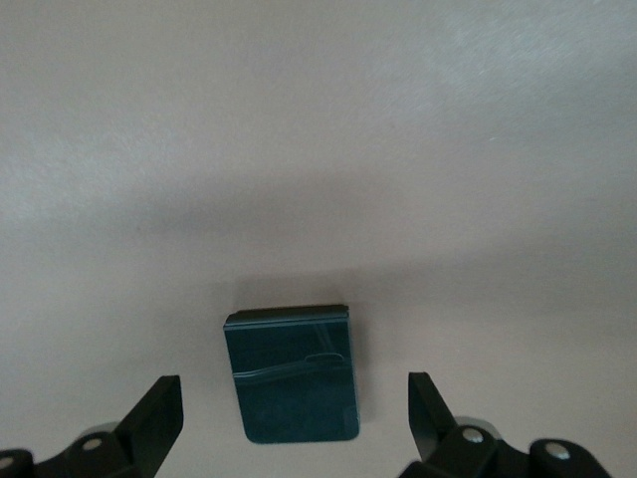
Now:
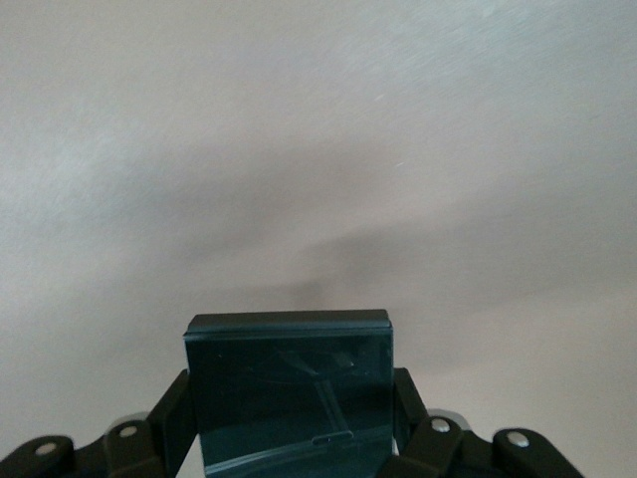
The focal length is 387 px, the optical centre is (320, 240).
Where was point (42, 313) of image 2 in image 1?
[127, 252]
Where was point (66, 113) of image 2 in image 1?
[185, 64]
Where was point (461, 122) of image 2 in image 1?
[550, 105]
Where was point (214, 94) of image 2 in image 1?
[323, 58]
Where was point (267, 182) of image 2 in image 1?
[360, 145]
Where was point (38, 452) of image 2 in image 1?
on the gripper
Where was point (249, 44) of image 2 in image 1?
[362, 15]
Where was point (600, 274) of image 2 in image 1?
out of view
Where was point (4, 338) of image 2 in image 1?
[88, 273]
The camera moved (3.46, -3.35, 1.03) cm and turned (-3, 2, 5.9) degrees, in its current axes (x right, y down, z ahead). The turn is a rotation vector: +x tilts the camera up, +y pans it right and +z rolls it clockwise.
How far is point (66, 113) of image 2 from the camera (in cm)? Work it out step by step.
Match in image 1: (185, 64)
Lens distortion: small
With the camera's turn undone = (185, 64) rotated by (3, -2, -5.9) degrees = (147, 53)
Shift in x = 147 - 66 = 81 px
Pixels from centre = 147 - 320 = -173 px
Depth = (focal length * move right - pixels from centre * move ahead) / shift = (387 * 3.46 - (-173) * 1.03) / 81 = (1339.02 - (-178.19)) / 81 = 1517.21 / 81 = 18.7 cm
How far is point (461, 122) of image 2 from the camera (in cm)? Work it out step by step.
Match in image 1: (550, 105)
Lens distortion: small
With the camera's turn undone = (550, 105) rotated by (3, -2, -5.9) degrees = (521, 62)
Shift in x = 521 - 461 = 60 px
Pixels from centre = 521 - 320 = 201 px
Depth = (focal length * move right - pixels from centre * move ahead) / shift = (387 * 3.46 - 201 * 1.03) / 60 = (1339.02 - 207.03) / 60 = 1131.99 / 60 = 18.9 cm
